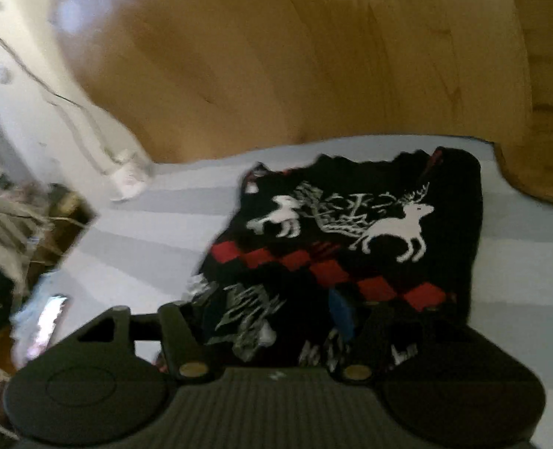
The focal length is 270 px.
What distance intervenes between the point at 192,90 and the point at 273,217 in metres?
0.297

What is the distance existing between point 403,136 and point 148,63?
0.420 m

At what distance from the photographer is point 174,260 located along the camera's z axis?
0.329 m

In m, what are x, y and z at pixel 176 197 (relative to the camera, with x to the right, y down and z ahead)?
(-0.171, -0.046, 0.451)

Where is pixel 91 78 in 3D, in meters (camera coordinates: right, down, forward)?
(-0.395, -0.316, 0.433)

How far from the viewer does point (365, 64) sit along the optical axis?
0.279 meters

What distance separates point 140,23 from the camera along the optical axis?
12.41 inches

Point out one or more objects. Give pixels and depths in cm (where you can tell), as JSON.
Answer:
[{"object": "curved wooden headboard", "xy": [318, 62], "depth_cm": 30.1}, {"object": "garment", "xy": [385, 224]}]

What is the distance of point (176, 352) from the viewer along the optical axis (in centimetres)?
6.4

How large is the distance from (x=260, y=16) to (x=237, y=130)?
0.640 feet

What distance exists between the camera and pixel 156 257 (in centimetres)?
35.2

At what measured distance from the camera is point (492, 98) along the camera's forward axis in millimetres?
218

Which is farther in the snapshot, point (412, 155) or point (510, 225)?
point (412, 155)

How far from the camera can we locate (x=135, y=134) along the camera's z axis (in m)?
0.531

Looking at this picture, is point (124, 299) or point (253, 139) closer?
point (124, 299)

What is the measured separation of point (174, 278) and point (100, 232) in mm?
326

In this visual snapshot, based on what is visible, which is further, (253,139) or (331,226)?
(253,139)

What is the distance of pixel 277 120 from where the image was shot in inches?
15.48
